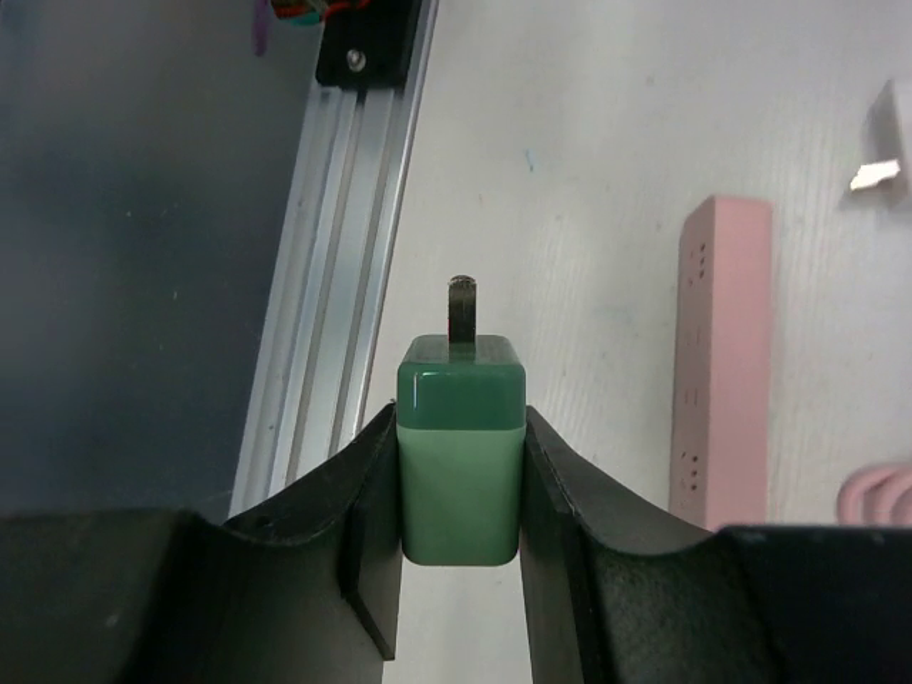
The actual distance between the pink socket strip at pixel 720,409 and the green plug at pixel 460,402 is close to 17 centimeters.
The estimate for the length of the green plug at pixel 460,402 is 6 centimeters.
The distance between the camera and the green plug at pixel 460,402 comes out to 11 centimeters.
